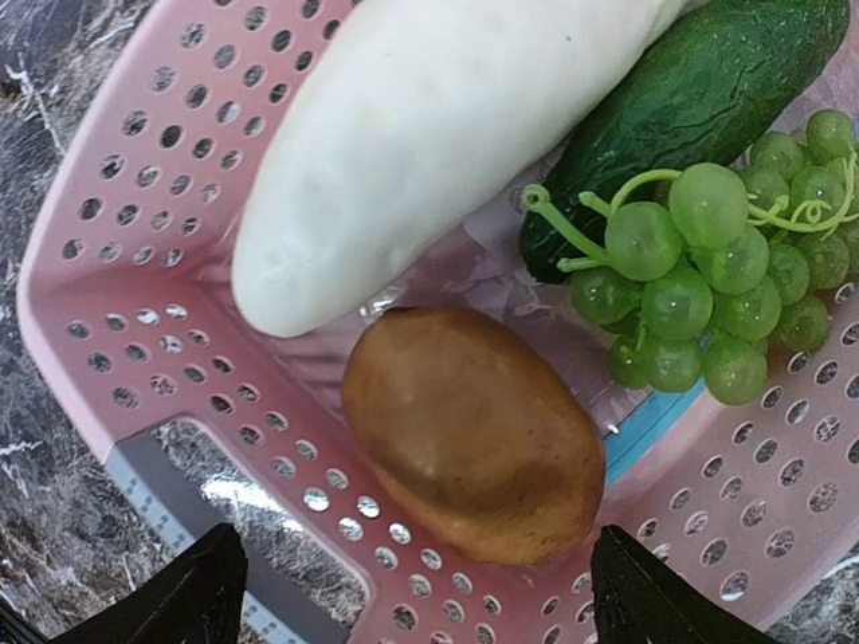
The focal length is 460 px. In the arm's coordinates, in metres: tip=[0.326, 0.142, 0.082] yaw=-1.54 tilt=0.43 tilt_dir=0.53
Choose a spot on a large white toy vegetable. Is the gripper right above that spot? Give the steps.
Large white toy vegetable: at (434, 99)
Going straight down, the gripper lands at: (436, 515)
Gap right in the picture: about 0.002 m
Gap up in the picture: about 0.100 m
Picture right, in the arm's axes = (cos(yaw), sin(yaw)) = (cos(-1.54), sin(-1.54)) = (0.031, -1.000)
Picture up, in the arm's axes = (-sin(yaw), cos(yaw)) = (1.000, 0.031)
Move = gap right * picture right + gap up * picture up = 0.002 * (0.031, -1.000) + 0.100 * (1.000, 0.031) = (0.100, 0.001) m
New position = tip + move = (0.326, 0.142) + (0.100, 0.001) = (0.426, 0.143) m
Distance to move = sqrt(0.100^2 + 0.001^2) = 0.100 m
Lined up (within 0.02 m)? 0.100 >= 0.02, so no
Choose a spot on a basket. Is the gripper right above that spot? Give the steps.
Basket: at (741, 495)
Going straight down, the gripper lands at: (436, 515)
Gap right in the picture: about 0.093 m
Gap up in the picture: about -0.004 m
Picture right, in the arm's axes = (cos(yaw), sin(yaw)) = (cos(-1.54), sin(-1.54)) = (0.031, -1.000)
Picture up, in the arm's axes = (-sin(yaw), cos(yaw)) = (1.000, 0.031)
Move = gap right * picture right + gap up * picture up = 0.093 * (0.031, -1.000) + (-0.004) * (1.000, 0.031) = (-0.001, -0.093) m
New position = tip + move = (0.326, 0.142) + (-0.001, -0.093) = (0.325, 0.049) m
Distance to move = sqrt((-0.001)^2 + (-0.093)^2) = 0.093 m
Lined up (within 0.02 m)? 0.093 >= 0.02, so no
